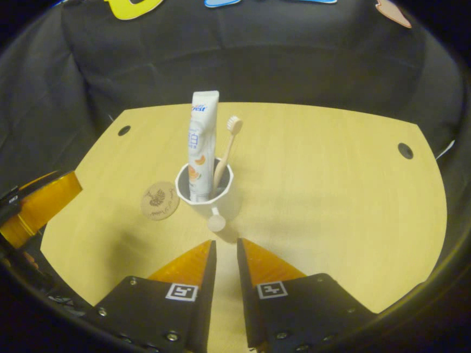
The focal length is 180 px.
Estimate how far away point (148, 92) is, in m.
0.592
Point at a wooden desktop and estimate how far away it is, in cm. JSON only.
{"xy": [339, 190], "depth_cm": 25.0}
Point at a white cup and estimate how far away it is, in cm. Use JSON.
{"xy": [228, 197], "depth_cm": 20.2}
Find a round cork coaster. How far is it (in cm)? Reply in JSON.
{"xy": [160, 200], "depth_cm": 32.0}
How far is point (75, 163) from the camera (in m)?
0.759
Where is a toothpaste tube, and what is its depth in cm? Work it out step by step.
Position in the image: (202, 137)
Edge pixels: (188, 146), (215, 146)
Span in the image = 215 - 188 = 27 px
Actual span ≈ 2.9 cm
Distance = focal length · actual span / span in the image = 180 · 2.9 / 27 = 19.3 cm
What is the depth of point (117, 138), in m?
0.532
